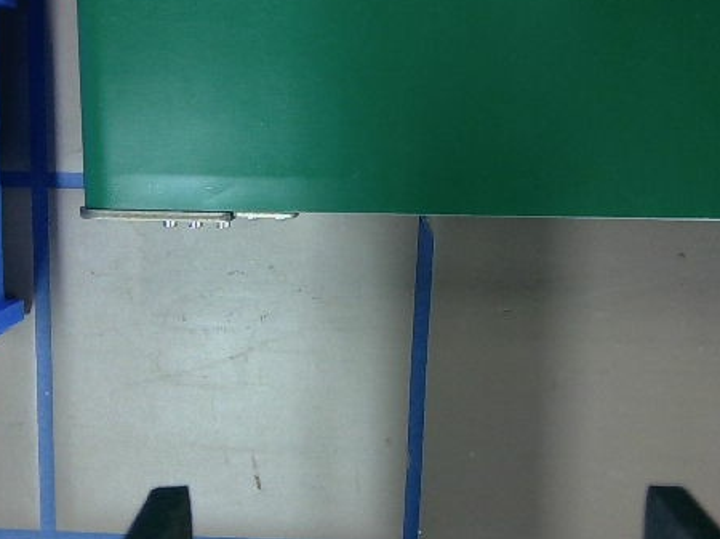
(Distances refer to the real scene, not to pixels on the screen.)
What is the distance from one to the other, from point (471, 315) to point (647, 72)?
179mm

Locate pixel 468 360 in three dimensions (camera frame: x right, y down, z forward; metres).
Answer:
(0.069, 0.058, 0.476)

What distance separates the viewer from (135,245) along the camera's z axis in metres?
0.464

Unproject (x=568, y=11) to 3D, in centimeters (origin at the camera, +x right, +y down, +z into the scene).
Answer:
(10.6, -13.1, 37.0)

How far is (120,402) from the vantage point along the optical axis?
0.484 m

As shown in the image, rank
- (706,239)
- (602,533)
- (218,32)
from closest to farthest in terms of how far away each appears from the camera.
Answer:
(218,32)
(706,239)
(602,533)

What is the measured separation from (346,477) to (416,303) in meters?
0.125

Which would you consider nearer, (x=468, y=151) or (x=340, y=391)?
(x=468, y=151)

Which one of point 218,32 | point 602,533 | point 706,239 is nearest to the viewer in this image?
point 218,32

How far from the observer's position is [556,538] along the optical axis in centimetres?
49.9

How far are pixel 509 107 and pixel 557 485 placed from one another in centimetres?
25.7

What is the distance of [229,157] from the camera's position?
1.259ft

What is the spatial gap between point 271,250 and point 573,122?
197mm

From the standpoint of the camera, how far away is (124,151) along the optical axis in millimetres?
383

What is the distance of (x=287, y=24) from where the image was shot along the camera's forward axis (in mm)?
372

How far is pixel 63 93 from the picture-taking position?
1.463 feet

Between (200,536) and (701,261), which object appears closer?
(701,261)

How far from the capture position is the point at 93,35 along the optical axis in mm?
372

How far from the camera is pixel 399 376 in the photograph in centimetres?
47.9

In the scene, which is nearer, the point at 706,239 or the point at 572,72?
the point at 572,72

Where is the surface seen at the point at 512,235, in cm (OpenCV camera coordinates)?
(9.5, -2.1, 46.1)

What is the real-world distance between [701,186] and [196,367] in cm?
31.7

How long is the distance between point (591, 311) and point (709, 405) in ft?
0.331
